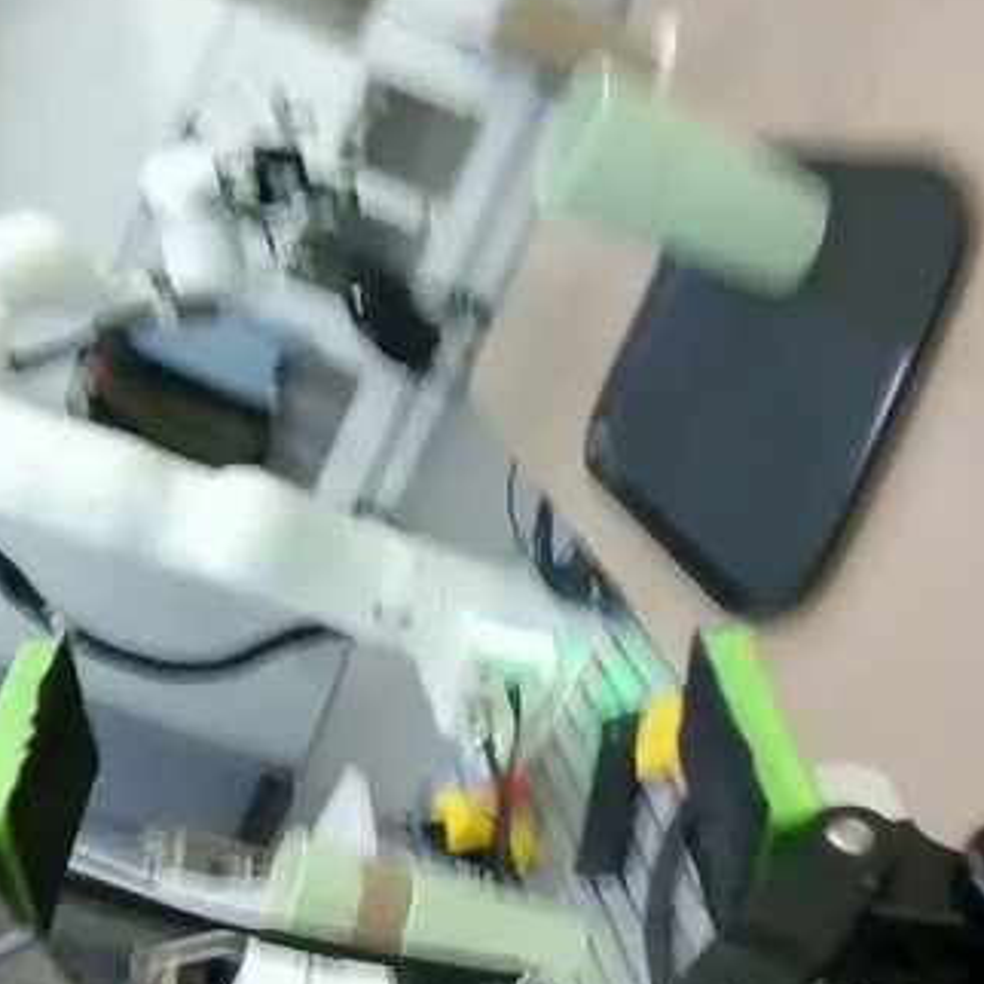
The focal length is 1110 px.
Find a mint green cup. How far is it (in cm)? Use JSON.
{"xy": [652, 172], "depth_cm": 57.5}
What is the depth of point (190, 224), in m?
1.247
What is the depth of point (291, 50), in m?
4.221
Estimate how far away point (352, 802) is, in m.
1.285
